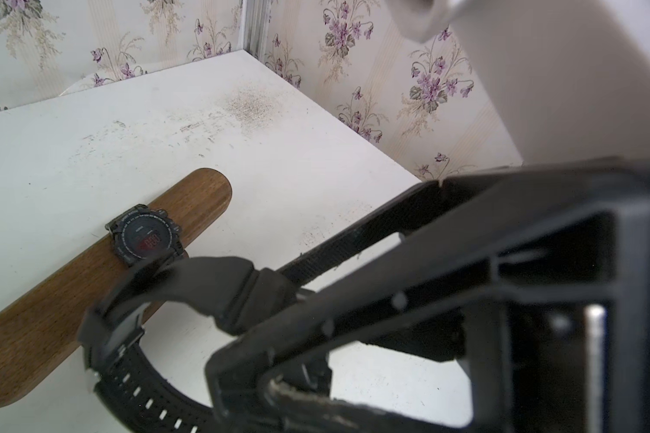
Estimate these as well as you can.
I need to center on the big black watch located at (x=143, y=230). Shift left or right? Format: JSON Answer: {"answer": "left"}
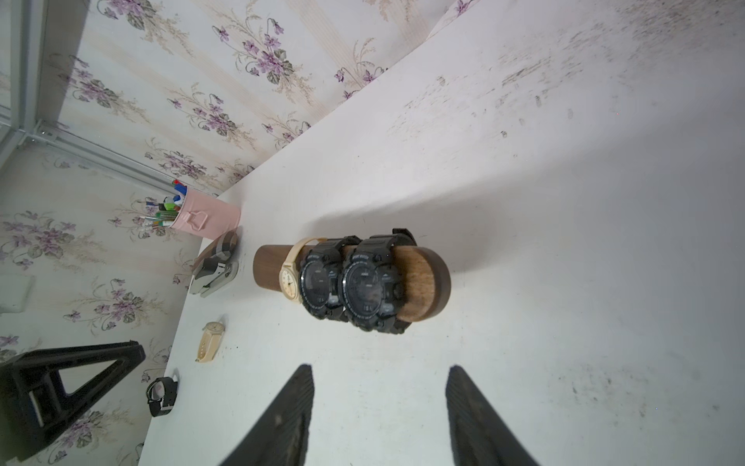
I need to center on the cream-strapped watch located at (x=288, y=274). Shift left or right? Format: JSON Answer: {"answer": "left"}
